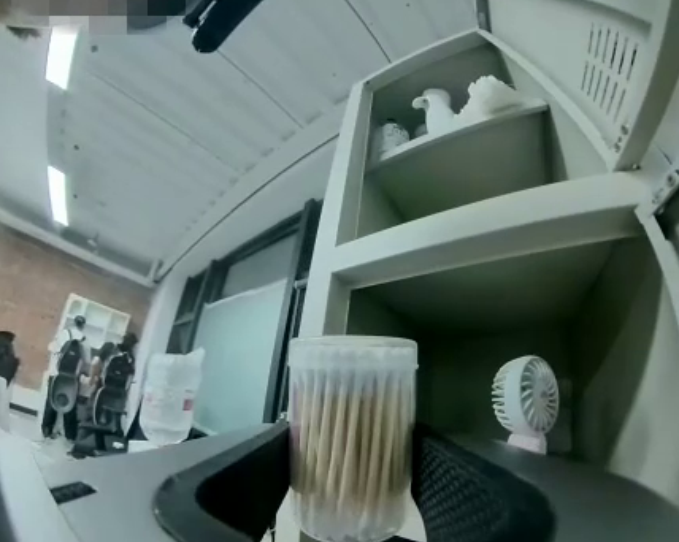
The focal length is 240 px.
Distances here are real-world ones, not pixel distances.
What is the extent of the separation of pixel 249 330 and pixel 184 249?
1827mm

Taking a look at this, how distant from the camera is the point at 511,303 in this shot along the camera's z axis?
0.279 m

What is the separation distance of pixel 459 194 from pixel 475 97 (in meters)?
0.154

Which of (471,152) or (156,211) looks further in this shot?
(156,211)

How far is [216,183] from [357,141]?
2.245m

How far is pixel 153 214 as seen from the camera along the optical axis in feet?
8.284

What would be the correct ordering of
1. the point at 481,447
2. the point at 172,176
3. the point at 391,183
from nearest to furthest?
the point at 481,447 < the point at 391,183 < the point at 172,176

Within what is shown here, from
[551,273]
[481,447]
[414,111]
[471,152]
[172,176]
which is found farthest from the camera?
[172,176]

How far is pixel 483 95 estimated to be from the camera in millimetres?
257

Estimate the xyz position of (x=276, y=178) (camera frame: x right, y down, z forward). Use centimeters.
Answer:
(-47.2, -70.2, 175.8)

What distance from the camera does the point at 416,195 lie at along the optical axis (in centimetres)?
39.6

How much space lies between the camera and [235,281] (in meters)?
2.420

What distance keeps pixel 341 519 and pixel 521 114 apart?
0.425m

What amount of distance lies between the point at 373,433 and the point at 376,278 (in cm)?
15.3

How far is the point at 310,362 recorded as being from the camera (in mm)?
82

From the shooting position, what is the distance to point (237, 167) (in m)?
1.969

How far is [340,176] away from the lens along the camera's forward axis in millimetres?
298

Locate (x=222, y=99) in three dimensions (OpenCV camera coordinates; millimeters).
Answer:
(-817, -1217, 1447)

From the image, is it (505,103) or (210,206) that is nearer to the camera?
(505,103)

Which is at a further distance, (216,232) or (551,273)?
(216,232)

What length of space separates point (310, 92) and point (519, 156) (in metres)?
1.566

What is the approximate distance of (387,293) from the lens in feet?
1.043

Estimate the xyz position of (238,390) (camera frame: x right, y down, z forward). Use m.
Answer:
(-0.733, 0.833, 1.514)
